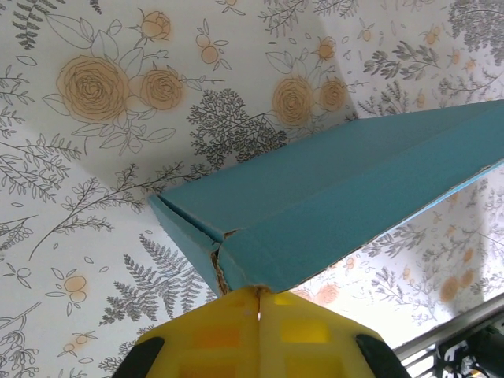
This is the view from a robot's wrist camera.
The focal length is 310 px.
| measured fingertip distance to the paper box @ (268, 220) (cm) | 3.3 |
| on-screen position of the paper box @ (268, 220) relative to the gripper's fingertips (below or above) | above |
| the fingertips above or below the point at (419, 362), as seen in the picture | above |
